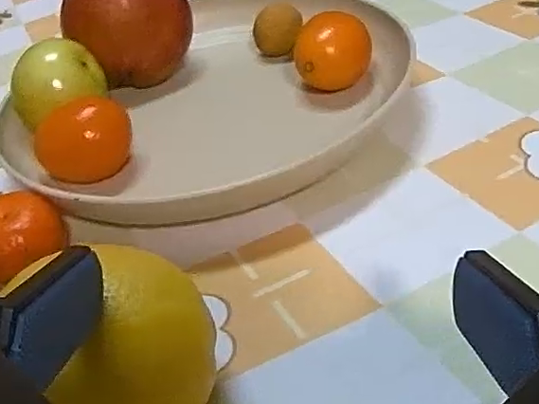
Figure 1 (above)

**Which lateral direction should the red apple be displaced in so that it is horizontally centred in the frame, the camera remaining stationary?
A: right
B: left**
A

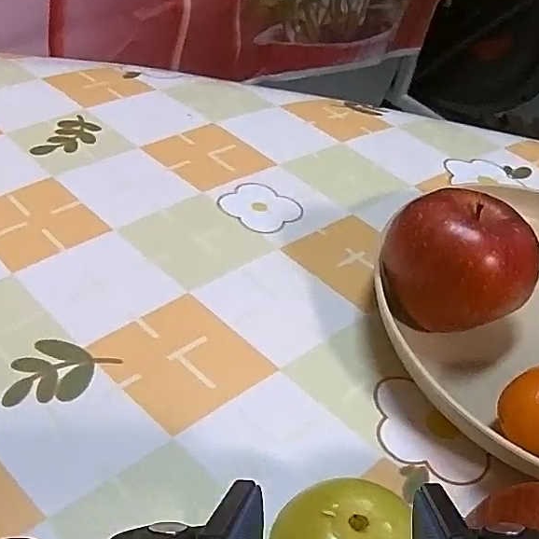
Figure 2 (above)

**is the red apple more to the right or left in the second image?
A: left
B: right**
B

